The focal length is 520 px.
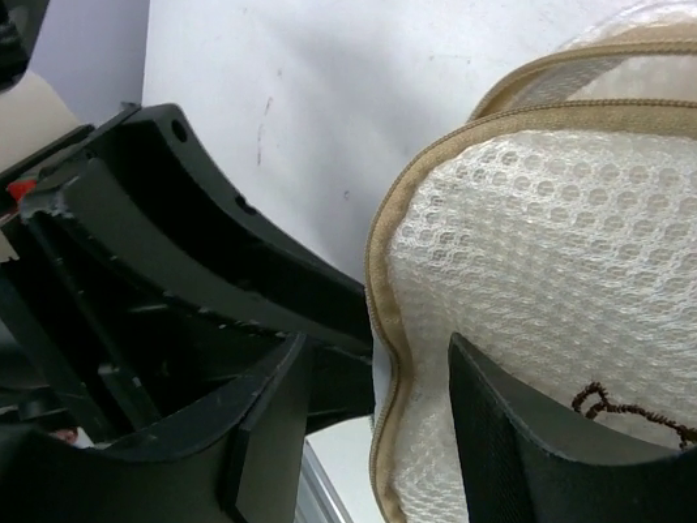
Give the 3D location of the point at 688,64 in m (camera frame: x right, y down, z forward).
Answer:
(0.058, -0.034, 0.083)

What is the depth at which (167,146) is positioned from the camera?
0.157m

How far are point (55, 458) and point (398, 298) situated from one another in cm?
9.6

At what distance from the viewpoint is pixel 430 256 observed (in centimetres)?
12.0

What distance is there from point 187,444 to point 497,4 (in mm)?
161

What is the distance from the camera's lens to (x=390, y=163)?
0.217 m

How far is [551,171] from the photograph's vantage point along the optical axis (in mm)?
98

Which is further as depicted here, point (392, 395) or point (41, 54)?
point (41, 54)

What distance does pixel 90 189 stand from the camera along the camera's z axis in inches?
4.92

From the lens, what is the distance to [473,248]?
0.114m

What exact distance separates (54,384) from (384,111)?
0.155m

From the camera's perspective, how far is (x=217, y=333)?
144 mm

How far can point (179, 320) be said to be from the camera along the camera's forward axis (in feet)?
0.461

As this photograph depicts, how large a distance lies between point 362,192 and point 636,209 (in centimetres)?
15.4

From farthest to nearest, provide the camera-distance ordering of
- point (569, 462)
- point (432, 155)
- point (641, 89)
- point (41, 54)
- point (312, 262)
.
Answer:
point (41, 54), point (312, 262), point (432, 155), point (641, 89), point (569, 462)

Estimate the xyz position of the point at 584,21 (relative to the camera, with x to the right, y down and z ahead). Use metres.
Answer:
(0.067, -0.068, 0.142)
